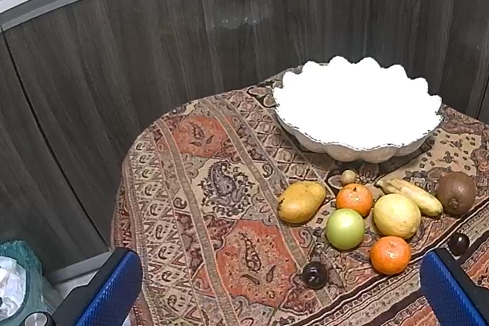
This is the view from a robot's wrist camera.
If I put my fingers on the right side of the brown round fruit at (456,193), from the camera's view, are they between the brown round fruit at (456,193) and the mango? no
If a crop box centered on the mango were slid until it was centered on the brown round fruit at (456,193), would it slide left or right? right
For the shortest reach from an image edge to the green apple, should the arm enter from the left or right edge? right
